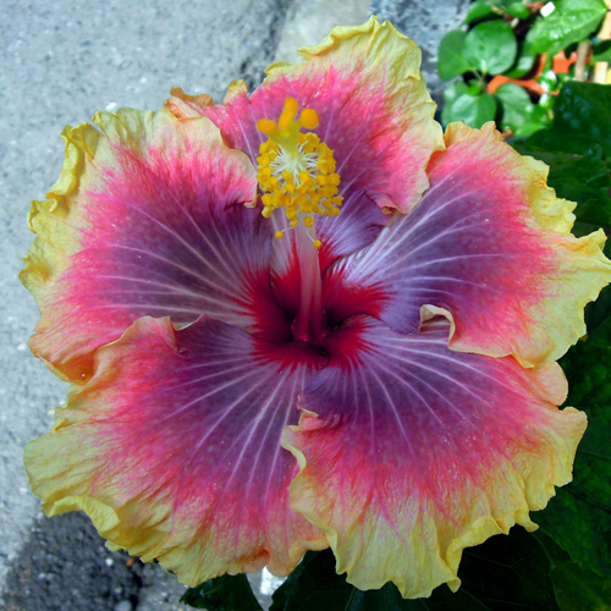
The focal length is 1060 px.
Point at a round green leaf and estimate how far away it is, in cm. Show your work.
Pixel: (467, 106)
Endpoints: (445, 103), (495, 111)
Size in pixels = sqrt((495 - 445)^2 + (111 - 103)^2) = 51 px
True size: about 2.5 cm
Depth = focal length * true size / size in pixels = 1060 * 2.5 / 51 = 52.0 cm
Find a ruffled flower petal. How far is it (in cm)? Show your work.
Pixel: (182, 450)
Endpoints: (70, 396), (324, 538)
Size in pixels = sqrt((324 - 70)^2 + (538 - 396)^2) = 291 px
True size: about 8.1 cm
Depth = focal length * true size / size in pixels = 1060 * 8.1 / 291 = 29.5 cm
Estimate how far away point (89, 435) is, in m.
0.294
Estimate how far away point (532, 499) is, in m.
0.293
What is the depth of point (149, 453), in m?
0.295
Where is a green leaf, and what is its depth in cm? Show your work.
Pixel: (490, 48)
Endpoints: (472, 67), (510, 26)
Size in pixels = sqrt((510 - 472)^2 + (67 - 26)^2) = 56 px
True size: about 2.8 cm
Depth = focal length * true size / size in pixels = 1060 * 2.8 / 56 = 53.0 cm
